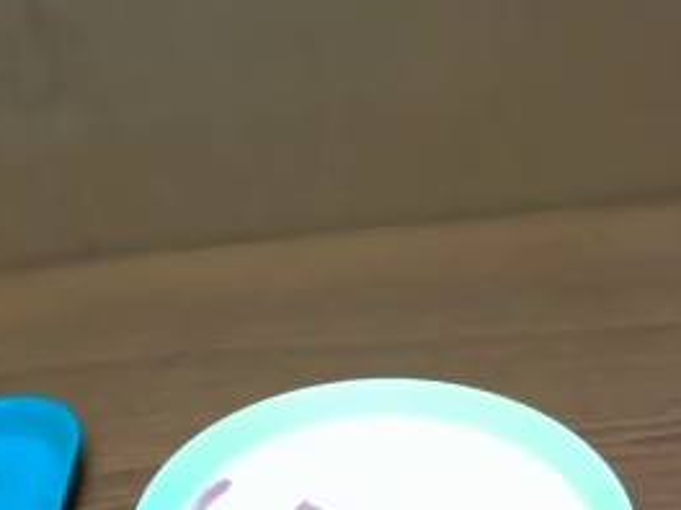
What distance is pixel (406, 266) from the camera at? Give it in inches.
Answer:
Approx. 22.0 inches.
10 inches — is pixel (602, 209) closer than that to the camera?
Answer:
No.
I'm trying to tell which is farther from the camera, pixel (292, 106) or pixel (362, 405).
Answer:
Pixel (292, 106).
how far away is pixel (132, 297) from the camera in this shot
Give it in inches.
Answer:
Approx. 22.0 inches.
